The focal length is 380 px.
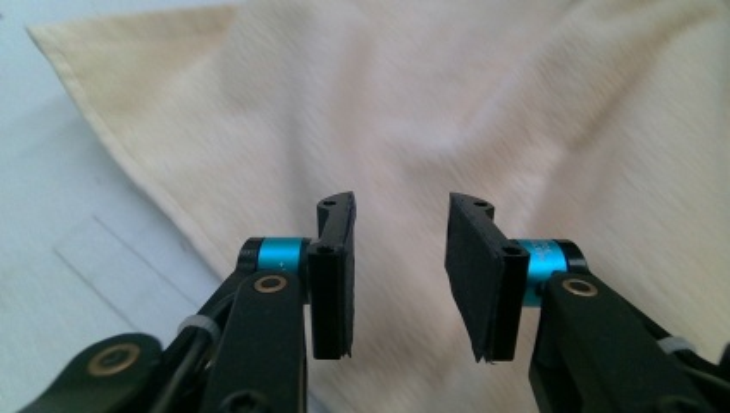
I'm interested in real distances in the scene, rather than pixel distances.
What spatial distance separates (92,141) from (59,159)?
16 millimetres

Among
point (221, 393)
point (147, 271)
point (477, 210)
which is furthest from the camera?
point (147, 271)

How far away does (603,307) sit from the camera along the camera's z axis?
0.067 m

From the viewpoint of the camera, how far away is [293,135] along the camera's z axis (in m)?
0.186

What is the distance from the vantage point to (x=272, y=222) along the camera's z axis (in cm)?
16.8

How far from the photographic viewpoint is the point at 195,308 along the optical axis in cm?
15.0

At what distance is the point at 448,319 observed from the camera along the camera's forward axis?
0.146m

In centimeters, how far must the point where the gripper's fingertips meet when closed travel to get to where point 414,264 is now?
5.4

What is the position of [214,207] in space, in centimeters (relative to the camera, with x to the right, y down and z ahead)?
(-6.8, 0.0, 16.9)

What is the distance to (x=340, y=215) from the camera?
90 millimetres

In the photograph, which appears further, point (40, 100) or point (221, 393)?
point (40, 100)

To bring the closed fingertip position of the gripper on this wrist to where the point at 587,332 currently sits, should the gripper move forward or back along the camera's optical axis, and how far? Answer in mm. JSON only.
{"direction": "back", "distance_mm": 53}

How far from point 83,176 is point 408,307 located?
0.164m

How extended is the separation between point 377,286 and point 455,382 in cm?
4.6

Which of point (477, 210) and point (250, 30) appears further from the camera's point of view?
point (250, 30)

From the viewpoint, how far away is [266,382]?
49mm

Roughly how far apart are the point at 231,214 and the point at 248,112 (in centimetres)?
5.8

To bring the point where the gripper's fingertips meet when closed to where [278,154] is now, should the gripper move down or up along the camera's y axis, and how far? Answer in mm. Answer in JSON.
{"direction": "up", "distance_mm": 33}

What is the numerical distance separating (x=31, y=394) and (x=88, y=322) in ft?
0.088

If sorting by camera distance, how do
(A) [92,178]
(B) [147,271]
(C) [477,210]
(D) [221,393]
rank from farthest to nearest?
(A) [92,178] > (B) [147,271] > (C) [477,210] > (D) [221,393]

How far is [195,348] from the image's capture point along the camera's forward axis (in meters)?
0.062

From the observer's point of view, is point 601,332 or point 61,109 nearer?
point 601,332

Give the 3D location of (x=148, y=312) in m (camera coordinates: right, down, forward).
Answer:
(-0.086, 0.042, 0.148)

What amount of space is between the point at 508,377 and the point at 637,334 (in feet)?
0.255

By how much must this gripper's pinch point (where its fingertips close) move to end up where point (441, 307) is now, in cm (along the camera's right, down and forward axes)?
(2.1, 3.3, 3.6)

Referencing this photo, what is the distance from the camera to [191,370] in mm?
59

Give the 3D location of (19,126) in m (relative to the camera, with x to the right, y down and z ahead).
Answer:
(-0.177, -0.041, 0.190)
